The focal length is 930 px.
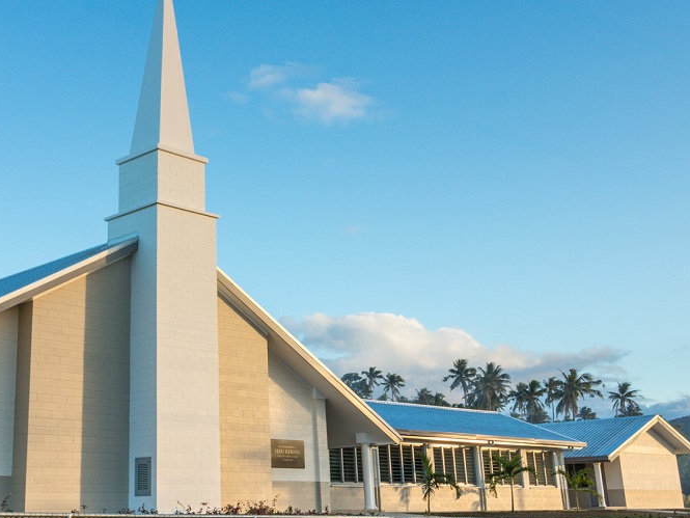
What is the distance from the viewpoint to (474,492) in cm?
3678

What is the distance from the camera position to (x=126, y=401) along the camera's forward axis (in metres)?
20.9

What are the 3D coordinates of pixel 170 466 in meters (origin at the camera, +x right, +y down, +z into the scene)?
(-3.85, 4.62, 20.31)

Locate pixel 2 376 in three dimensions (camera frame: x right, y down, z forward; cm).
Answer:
(-737, 254, 1932)

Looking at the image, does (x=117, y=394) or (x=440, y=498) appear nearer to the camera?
(x=117, y=394)

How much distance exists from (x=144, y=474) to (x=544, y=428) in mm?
29381

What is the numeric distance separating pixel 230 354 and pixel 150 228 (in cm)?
401

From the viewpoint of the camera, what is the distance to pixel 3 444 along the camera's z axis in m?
19.1

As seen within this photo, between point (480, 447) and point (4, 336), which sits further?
point (480, 447)

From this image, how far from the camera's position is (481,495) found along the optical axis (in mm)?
36718

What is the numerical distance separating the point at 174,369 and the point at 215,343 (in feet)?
4.89

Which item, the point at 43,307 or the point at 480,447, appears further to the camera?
the point at 480,447

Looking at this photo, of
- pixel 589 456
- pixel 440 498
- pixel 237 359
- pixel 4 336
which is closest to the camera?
pixel 4 336

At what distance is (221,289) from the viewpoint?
23.6 meters

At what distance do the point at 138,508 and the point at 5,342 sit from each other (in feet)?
15.4

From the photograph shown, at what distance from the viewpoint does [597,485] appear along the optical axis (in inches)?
1792

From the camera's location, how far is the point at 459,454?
37.1m

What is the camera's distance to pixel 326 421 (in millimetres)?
26845

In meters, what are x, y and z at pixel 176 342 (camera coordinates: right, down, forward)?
(-3.87, 1.92, 21.24)

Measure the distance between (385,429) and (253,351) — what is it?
5231 mm

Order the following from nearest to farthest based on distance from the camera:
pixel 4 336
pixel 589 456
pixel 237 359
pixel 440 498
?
pixel 4 336, pixel 237 359, pixel 440 498, pixel 589 456

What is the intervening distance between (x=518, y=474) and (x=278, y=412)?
16.9m

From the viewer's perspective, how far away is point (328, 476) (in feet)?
84.9
